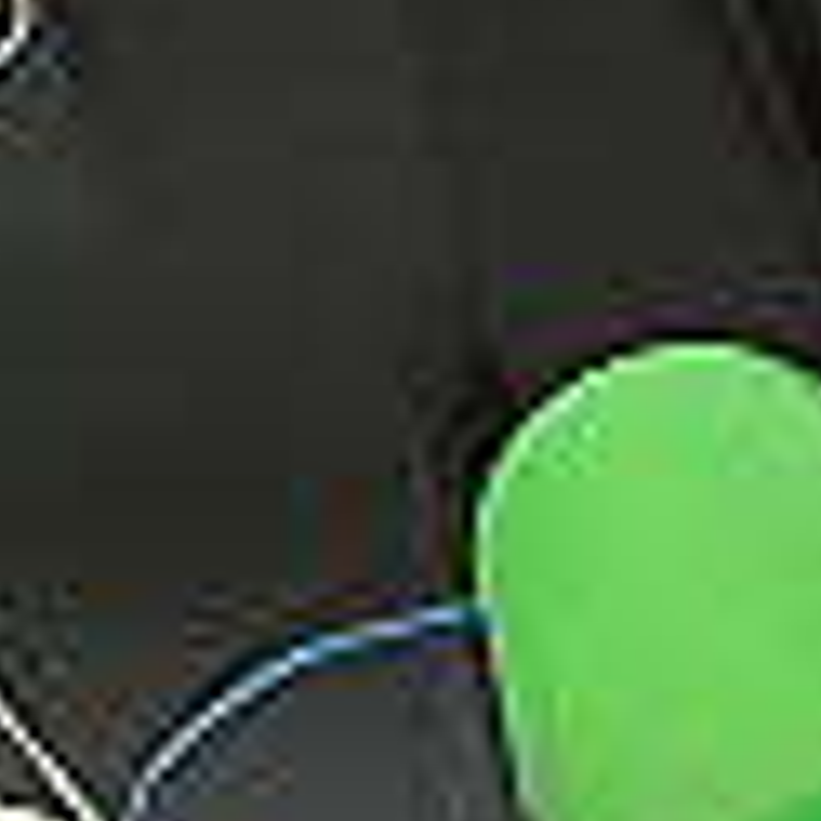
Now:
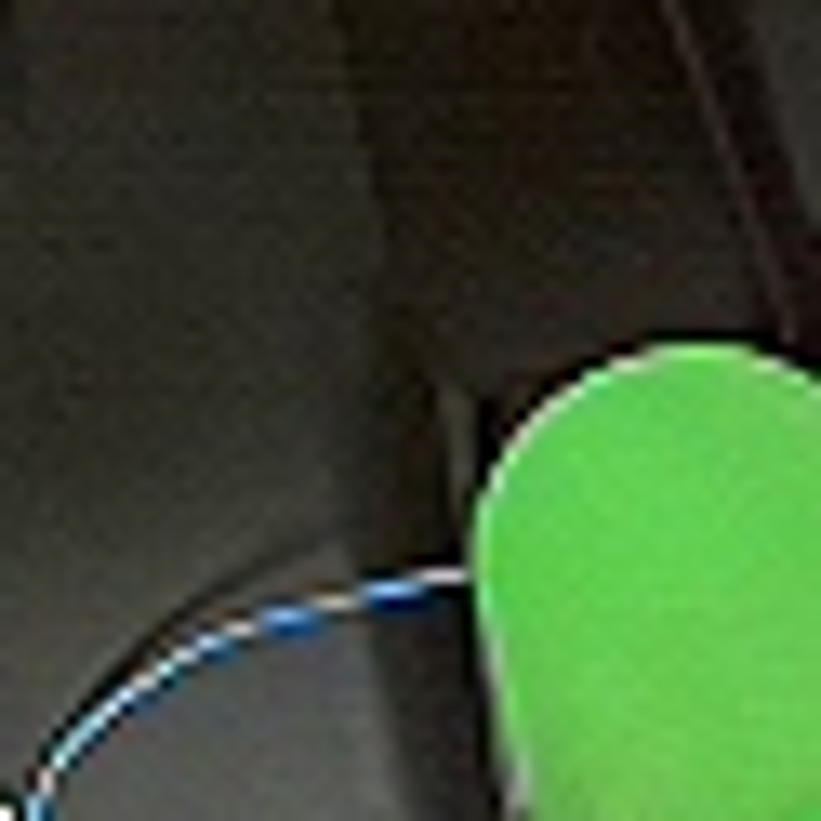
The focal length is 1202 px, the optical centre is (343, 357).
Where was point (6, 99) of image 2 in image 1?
[90, 122]
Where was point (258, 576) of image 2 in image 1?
[341, 593]
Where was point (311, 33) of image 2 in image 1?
[387, 52]
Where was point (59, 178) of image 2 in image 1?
[142, 200]
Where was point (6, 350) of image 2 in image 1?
[92, 370]
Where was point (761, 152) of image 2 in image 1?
out of view
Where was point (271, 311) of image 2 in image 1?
[351, 329]
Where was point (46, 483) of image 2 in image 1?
[132, 501]
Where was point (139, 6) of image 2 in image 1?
[218, 29]
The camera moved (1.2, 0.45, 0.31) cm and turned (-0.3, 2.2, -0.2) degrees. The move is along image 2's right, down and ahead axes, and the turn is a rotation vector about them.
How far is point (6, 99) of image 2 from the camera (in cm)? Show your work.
Match in image 1: (90, 122)
Lens distortion: small
Corrected for the turn = (90, 122) rotated by (0.3, -2.2, 0.2) degrees = (42, 112)
Parallax in x = 42 - 6 = 36 px
Pixels from centre = 42 - 343 = -301 px
Depth = (focal length * move right - pixels from centre * move ahead) / parallax = (1202 * 1.2 - (-301) * 0.31) / 36 = (1442.4 - (-93.31)) / 36 = 1535.71 / 36 = 42.7 cm
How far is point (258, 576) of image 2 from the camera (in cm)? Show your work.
Match in image 1: (341, 593)
Lens distortion: small
Corrected for the turn = (341, 593) rotated by (0.3, -2.2, 0.2) degrees = (294, 587)
Parallax in x = 294 - 258 = 36 px
Pixels from centre = 294 - 343 = -49 px
Depth = (focal length * move right - pixels from centre * move ahead) / parallax = (1202 * 1.2 - (-49) * 0.31) / 36 = (1442.4 - (-15.19)) / 36 = 1457.59 / 36 = 40.5 cm
